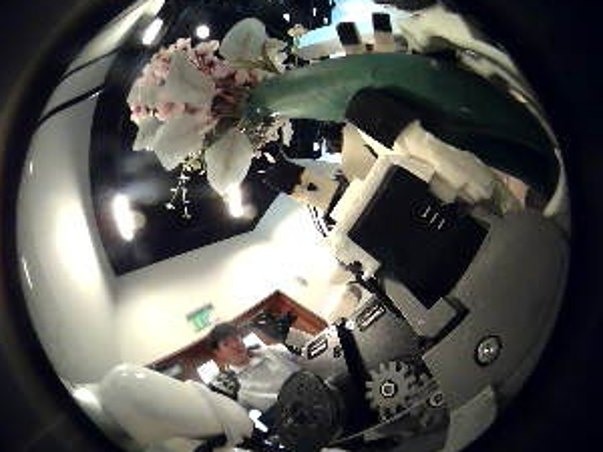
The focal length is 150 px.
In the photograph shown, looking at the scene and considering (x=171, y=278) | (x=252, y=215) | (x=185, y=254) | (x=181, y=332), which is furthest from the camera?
(x=252, y=215)

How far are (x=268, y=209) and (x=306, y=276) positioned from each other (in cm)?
171.5

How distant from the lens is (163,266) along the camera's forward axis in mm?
1669

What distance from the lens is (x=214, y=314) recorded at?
1.333 m

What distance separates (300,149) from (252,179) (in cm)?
159.7

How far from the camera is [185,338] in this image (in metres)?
0.994

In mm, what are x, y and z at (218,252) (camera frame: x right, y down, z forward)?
(-1345, 423, 2224)

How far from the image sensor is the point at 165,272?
1593 mm

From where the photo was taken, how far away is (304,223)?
8.556 ft

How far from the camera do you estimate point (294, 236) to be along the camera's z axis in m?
2.590

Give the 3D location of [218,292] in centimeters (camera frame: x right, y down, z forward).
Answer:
(-100.9, 81.2, 159.5)

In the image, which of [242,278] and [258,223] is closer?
[242,278]

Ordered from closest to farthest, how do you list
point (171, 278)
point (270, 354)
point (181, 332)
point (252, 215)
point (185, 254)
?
point (270, 354)
point (181, 332)
point (171, 278)
point (185, 254)
point (252, 215)

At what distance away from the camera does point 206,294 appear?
1518 millimetres

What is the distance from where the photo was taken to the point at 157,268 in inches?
63.04

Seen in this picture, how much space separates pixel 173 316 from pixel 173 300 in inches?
9.02

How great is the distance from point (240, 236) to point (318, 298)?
5.856 feet

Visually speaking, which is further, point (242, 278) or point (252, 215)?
point (252, 215)

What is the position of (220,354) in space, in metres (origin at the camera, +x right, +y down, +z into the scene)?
(-0.407, 0.661, 0.553)

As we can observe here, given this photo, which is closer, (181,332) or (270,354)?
(270,354)

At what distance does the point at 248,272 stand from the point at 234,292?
38.0cm

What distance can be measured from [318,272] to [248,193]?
6.264 feet

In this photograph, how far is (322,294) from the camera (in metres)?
1.820
